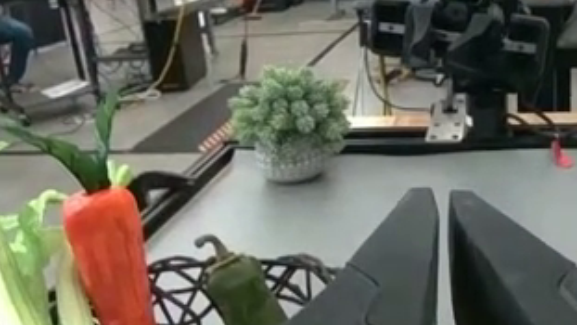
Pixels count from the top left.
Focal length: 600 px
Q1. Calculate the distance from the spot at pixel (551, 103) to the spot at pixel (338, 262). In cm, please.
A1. 39.5 cm.

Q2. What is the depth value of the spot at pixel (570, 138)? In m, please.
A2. 0.626 m.

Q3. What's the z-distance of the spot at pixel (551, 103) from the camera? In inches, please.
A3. 29.0 in.

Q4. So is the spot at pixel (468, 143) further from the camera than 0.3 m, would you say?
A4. Yep.

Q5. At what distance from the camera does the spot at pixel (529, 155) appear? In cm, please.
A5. 62.4 cm.

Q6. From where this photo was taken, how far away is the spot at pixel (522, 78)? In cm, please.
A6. 58.2 cm.

